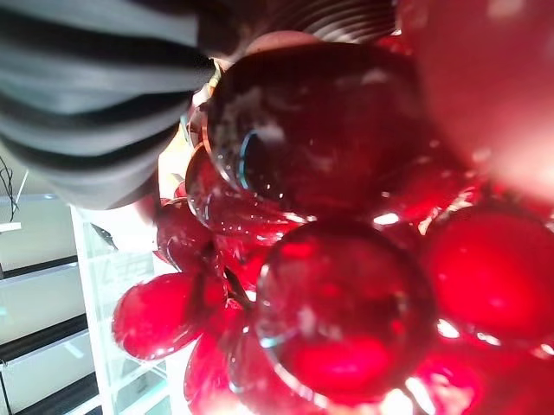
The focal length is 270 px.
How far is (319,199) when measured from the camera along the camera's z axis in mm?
49

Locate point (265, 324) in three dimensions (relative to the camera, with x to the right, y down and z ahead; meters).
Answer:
(0.001, 0.018, 0.046)

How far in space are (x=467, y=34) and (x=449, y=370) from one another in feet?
0.159

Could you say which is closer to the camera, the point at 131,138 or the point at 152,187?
the point at 131,138

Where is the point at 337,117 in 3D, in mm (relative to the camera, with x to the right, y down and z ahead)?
(13, -18, 47)

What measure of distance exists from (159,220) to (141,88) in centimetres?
5.9

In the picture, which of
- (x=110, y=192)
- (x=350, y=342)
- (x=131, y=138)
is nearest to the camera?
(x=350, y=342)

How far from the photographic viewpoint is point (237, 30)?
0.172ft

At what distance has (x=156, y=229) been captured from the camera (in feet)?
0.349

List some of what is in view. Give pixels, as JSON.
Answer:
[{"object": "grapes", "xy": [346, 277]}]

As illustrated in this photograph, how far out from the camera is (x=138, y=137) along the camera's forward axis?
0.209 feet

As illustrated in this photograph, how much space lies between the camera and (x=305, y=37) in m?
0.056

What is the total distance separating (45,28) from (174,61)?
0.024m

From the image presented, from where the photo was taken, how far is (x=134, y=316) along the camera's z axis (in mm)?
64

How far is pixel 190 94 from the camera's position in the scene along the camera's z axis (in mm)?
63

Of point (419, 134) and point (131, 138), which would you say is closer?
point (419, 134)

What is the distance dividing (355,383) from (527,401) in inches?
1.19

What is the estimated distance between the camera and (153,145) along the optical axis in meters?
0.066
